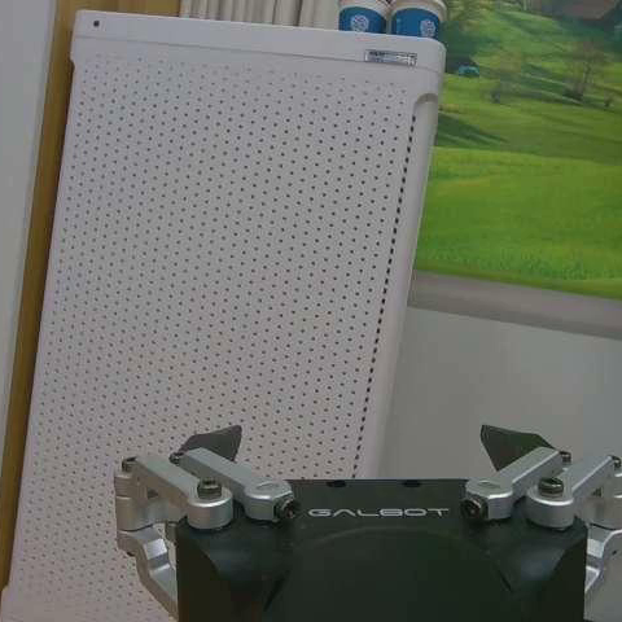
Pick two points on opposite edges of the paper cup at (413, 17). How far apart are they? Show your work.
Real size: about 8.3 cm
Edge pixels: (391, 17), (444, 19)
Apparent size = sqrt((444 - 391)^2 + (19 - 17)^2) = 53 px
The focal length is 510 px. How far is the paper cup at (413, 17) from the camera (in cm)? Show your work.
Distance from the camera = focal length * real size / apparent size = 510 * 8.3 / 53 = 79.9 cm
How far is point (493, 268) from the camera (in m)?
1.135
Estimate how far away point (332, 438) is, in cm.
72.1
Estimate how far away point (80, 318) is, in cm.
77.5
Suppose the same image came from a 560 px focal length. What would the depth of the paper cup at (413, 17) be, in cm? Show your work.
Distance from the camera = focal length * real size / apparent size = 560 * 8.3 / 53 = 87.7 cm
